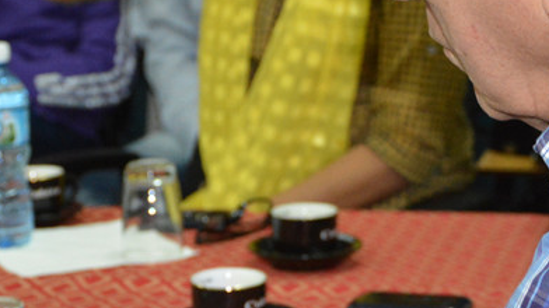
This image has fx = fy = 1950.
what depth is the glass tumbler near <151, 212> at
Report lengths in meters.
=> 1.95 meters or so.
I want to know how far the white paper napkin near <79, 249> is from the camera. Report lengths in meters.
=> 1.95 meters.
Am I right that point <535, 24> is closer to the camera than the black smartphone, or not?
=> yes
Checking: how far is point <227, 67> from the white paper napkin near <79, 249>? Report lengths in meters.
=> About 0.71 meters.
